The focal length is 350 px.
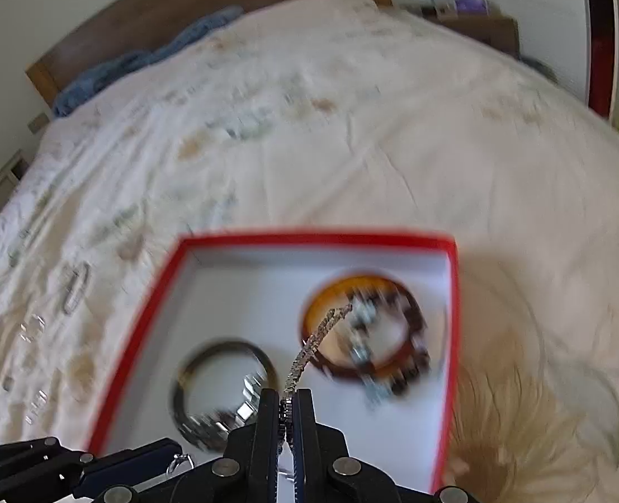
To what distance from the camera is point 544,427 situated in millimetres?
134

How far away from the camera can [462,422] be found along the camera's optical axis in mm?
156

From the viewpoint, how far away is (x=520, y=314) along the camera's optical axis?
0.180 meters

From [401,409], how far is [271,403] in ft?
0.348

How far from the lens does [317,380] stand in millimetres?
200

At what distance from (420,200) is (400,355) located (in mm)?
129

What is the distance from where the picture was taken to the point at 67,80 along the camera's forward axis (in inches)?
54.31

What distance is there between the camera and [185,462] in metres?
0.151

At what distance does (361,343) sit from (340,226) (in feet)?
0.333

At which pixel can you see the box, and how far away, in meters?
[142,332], 0.224 meters

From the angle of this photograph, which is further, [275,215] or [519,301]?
[275,215]

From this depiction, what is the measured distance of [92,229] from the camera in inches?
17.00

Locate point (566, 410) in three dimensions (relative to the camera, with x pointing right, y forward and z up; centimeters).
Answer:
(14.2, 13.4, -7.7)

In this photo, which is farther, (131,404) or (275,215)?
(275,215)

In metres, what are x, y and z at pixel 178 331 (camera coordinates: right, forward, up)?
(-0.102, 0.251, -0.061)

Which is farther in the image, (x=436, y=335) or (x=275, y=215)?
(x=275, y=215)

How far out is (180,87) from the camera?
83.4 cm

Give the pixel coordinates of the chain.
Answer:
[321, 332]

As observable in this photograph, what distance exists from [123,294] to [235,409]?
0.189 meters
